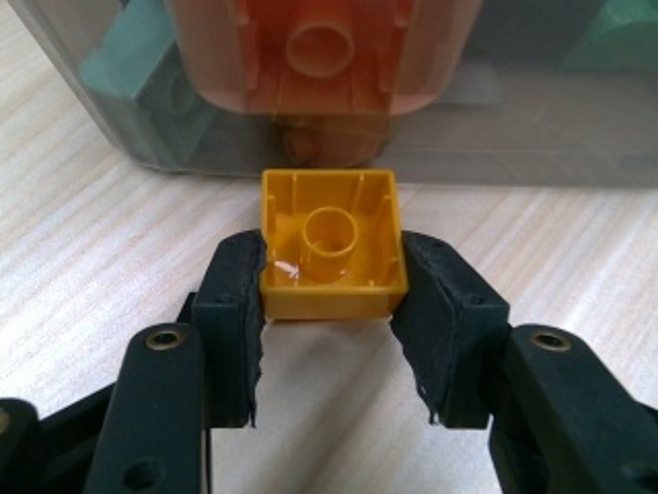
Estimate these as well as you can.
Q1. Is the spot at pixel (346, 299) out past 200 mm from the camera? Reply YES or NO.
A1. NO

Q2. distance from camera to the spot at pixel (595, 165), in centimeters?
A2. 12.7

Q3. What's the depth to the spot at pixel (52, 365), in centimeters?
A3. 10.6

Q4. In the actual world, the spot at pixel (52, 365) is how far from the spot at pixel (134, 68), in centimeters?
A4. 7.4

